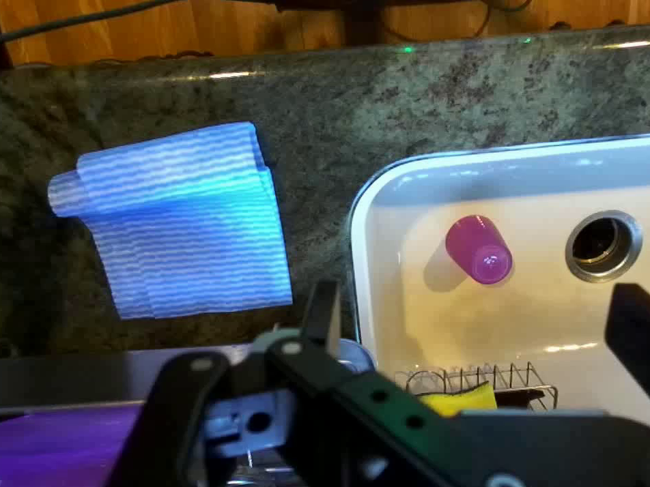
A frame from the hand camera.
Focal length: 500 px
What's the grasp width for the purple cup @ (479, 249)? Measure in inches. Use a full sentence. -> The purple cup @ (479, 249) measures 2.6 in across.
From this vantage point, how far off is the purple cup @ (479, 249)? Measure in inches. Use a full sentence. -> The purple cup @ (479, 249) appears at a camera distance of 24.1 in.
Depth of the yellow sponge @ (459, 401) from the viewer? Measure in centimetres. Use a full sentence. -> The camera is separated from the yellow sponge @ (459, 401) by 59.8 cm.
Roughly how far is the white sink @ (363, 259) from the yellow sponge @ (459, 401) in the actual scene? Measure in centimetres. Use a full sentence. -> The Euclidean distance from the white sink @ (363, 259) to the yellow sponge @ (459, 401) measures 24.5 cm.
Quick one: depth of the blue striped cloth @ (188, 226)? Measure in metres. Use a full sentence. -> The blue striped cloth @ (188, 226) has a depth from the camera of 0.426 m.
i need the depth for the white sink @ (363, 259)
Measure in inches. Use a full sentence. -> In this image, the depth of the white sink @ (363, 259) is roughly 18.3 in.
